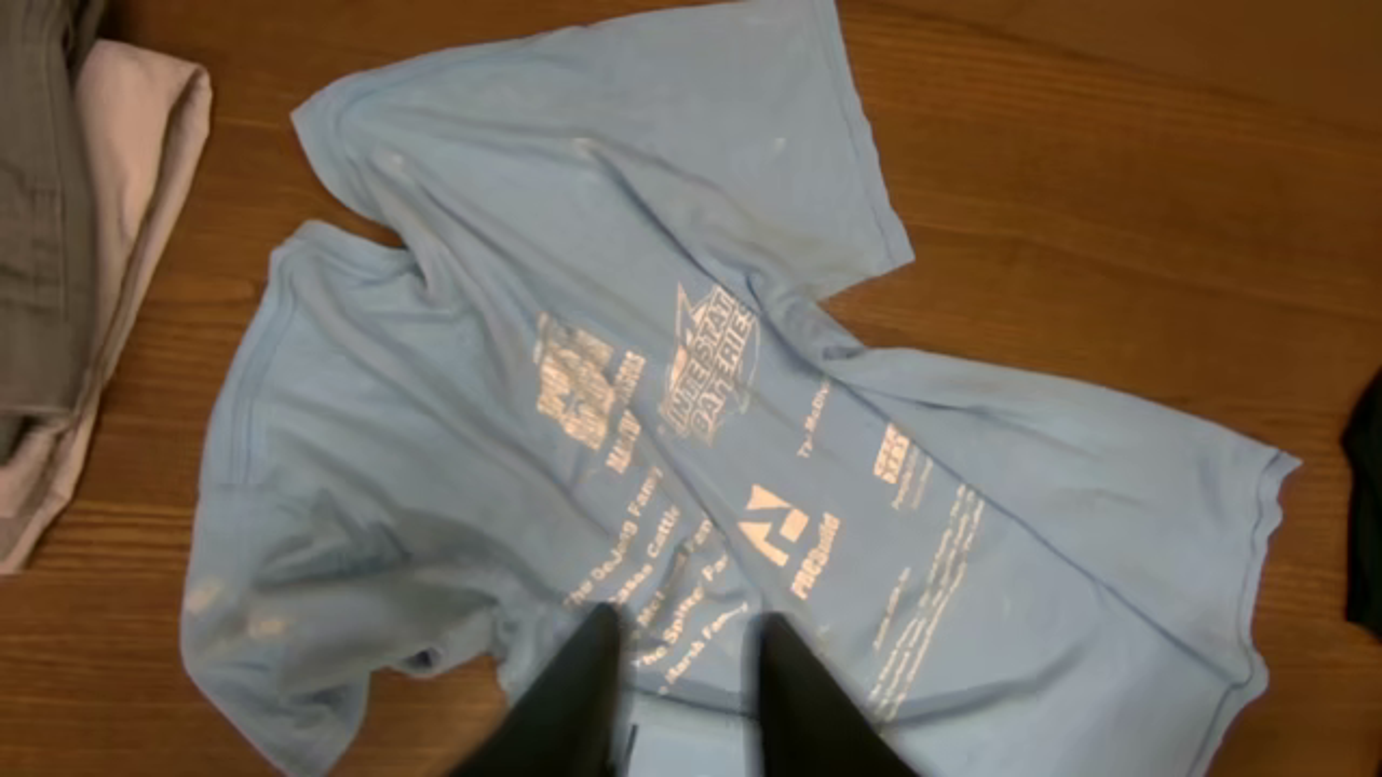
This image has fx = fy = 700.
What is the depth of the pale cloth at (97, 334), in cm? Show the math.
True span ≈ 22.8 cm
Opposite edges: (63, 506), (153, 53)
Span in the image = sqrt((153 - 63)^2 + (506 - 53)^2) = 462 px
Distance = focal length * true span / span in the image = 700 * 22.8 / 462 = 34.5 cm
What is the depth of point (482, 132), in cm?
41.3
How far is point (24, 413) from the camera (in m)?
0.29
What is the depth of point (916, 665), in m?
0.45
